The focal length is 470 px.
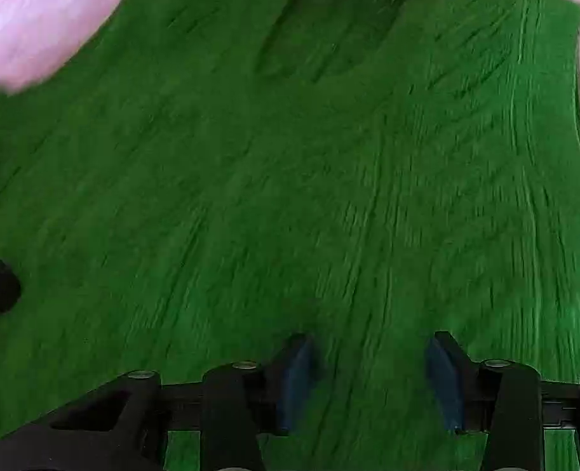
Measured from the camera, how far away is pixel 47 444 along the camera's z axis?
0.210ft

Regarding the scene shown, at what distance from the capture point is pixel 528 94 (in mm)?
170

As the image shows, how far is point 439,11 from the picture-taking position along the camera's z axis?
205 millimetres

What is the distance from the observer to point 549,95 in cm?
16.7

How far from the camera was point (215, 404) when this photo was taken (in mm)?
80

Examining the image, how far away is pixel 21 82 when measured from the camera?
0.22 metres

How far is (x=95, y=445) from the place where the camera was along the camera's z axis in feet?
0.22

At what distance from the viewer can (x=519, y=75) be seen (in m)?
0.18
